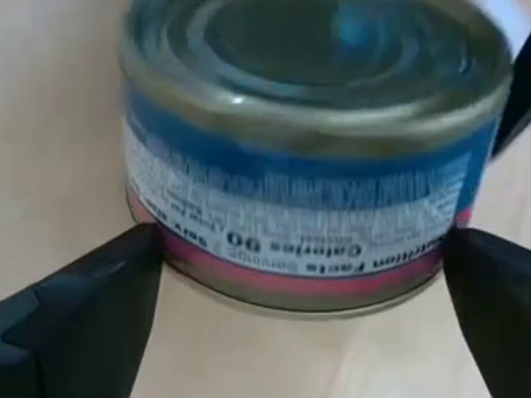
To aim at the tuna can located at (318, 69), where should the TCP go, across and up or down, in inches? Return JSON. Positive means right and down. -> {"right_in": 0.1, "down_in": -1.5}
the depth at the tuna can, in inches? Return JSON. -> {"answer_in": 3.6}
